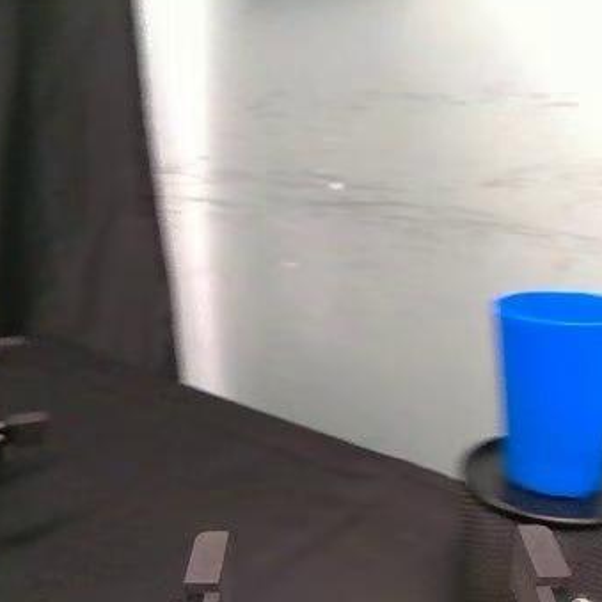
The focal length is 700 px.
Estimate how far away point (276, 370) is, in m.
1.059
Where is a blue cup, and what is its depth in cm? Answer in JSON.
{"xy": [565, 341], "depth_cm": 28.1}
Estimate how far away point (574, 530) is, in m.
0.284
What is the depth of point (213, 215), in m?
1.074
